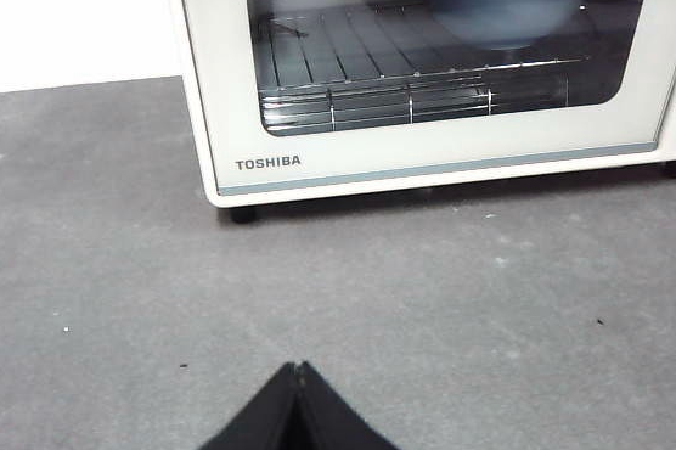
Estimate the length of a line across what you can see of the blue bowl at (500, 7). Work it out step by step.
True size ~ 8.0 cm
Edge pixels: (433, 12), (572, 12)
Size in pixels = 572 - 433 = 139 px
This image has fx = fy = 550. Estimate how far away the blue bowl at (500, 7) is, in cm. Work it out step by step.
Depth = focal length * true size / size in pixels = 550 * 8.0 / 139 = 31.7 cm
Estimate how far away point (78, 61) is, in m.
0.653
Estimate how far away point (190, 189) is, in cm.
43.4
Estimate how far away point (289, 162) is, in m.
0.349
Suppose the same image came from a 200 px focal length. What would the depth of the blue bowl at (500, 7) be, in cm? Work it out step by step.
Depth = focal length * true size / size in pixels = 200 * 8.0 / 139 = 11.5 cm
